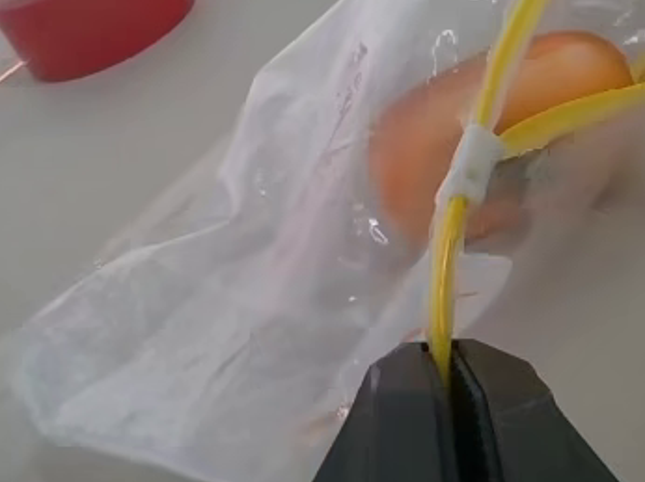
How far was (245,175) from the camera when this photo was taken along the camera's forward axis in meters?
0.251

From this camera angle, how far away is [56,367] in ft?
0.740

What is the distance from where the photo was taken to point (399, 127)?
0.614 ft

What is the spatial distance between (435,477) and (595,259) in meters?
0.133

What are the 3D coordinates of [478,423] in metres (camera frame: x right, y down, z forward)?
(0.016, 0.019, 0.075)

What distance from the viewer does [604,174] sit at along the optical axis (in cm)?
20.6

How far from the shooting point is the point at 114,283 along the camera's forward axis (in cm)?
23.7

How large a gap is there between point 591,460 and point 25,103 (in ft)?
1.380

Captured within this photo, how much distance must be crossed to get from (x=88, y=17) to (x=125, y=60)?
2.8 centimetres

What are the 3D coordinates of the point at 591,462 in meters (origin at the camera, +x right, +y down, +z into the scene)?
(0.026, 0.022, 0.068)

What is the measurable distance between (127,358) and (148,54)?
9.79 inches

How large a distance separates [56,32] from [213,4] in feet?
0.288

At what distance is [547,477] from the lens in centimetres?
6.6

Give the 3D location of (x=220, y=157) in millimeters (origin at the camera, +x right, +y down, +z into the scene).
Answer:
(-38, -31, 288)

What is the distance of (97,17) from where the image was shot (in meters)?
0.413

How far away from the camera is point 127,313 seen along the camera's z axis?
22.6cm

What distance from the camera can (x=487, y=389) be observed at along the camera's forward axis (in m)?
0.079
